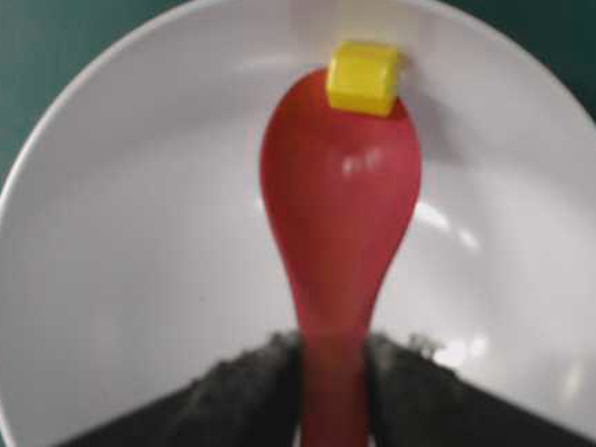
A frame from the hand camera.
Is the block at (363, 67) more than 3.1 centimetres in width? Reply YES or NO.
NO

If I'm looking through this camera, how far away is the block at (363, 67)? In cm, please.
It's roughly 19.0 centimetres from the lens.

